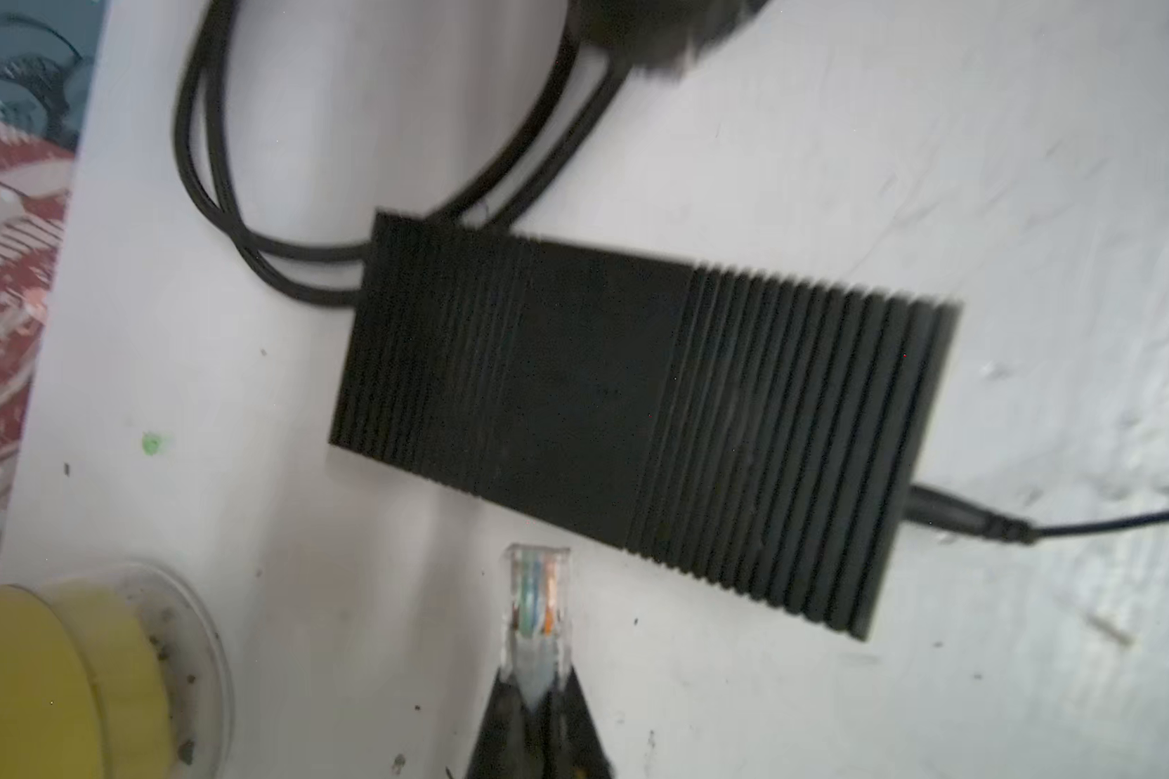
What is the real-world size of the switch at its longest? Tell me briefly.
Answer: In the real world, the longest dimension of the switch is about 13.9 cm.
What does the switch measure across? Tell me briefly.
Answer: The true width of the switch is 6.5 cm.
